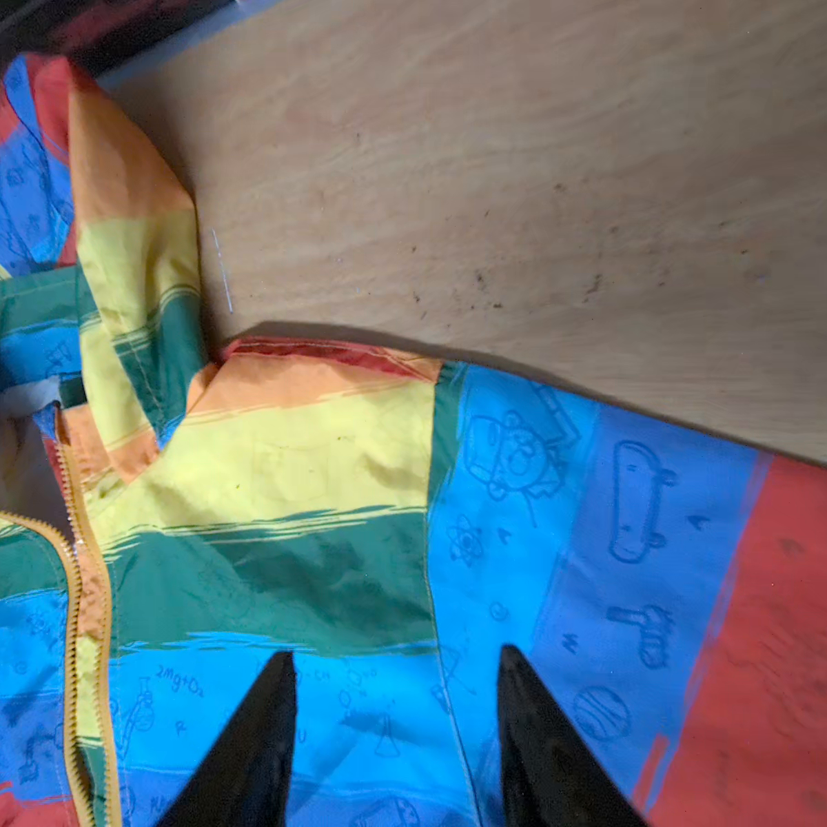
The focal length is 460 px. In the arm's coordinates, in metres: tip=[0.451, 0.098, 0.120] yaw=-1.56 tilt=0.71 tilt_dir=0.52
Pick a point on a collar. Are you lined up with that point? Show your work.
Collar: pixel (28, 401)
Going straight down, the gripper lands at: (476, 579)
Error right in the image ~ -0.287 m
Error up in the image ~ 0.083 m
Image right, in the arm's axes = (cos(yaw), sin(yaw)) = (cos(-1.56), sin(-1.56)) = (0.011, -1.000)
Image up, in the arm's axes = (-sin(yaw), cos(yaw)) = (1.000, 0.011)
Move = error right * image right + error up * image up = -0.287 * (0.011, -1.000) + 0.083 * (1.000, 0.011) = (0.080, 0.288) m
Goal = tip + move = (0.451, 0.098) + (0.080, 0.288) = (0.531, 0.386) m
Length of the move = sqrt(0.080**2 + 0.288**2) = 0.299 m
Lined up (within 0.02 m)? 0.299 >= 0.02, so no
